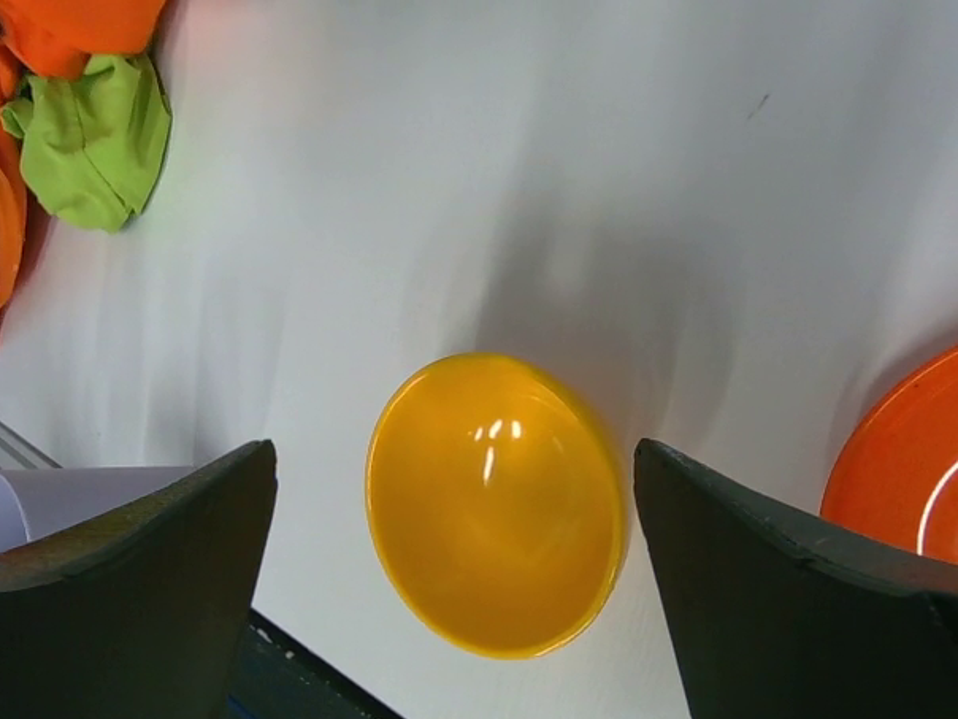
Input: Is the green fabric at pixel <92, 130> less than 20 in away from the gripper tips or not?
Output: Yes.
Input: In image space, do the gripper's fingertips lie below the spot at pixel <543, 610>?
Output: No.
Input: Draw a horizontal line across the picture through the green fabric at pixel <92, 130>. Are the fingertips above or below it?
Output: Below.
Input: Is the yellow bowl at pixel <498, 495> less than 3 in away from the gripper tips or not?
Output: No.
